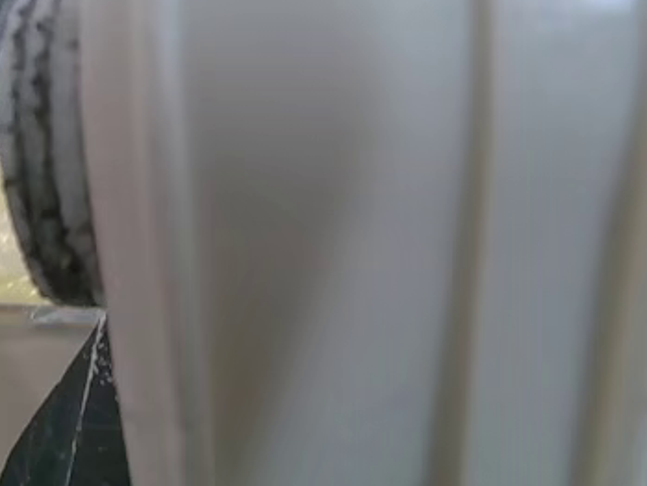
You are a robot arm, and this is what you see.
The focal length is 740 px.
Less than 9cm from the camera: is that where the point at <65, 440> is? Yes
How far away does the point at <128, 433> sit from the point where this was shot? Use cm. Approx. 5.7cm
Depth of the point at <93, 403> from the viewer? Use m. Approx. 0.069m
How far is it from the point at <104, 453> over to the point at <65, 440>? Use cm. Approx. 0.5cm
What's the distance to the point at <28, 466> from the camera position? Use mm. Approx. 65mm
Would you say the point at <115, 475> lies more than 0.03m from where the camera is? Yes
